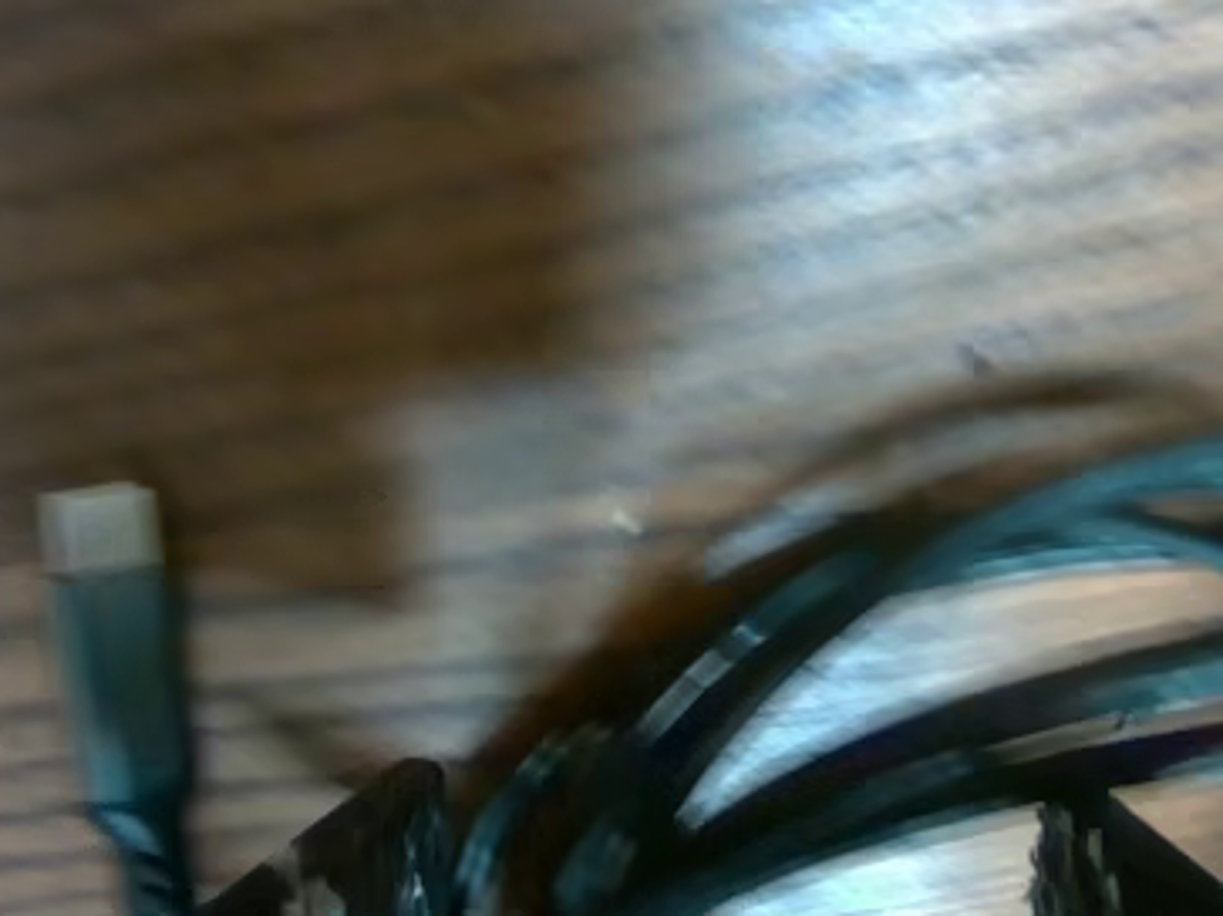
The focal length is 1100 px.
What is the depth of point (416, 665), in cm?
11.3
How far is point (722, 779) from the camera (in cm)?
12.2
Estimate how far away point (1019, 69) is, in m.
0.10
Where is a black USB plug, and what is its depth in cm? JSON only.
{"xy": [119, 611], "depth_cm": 10.3}
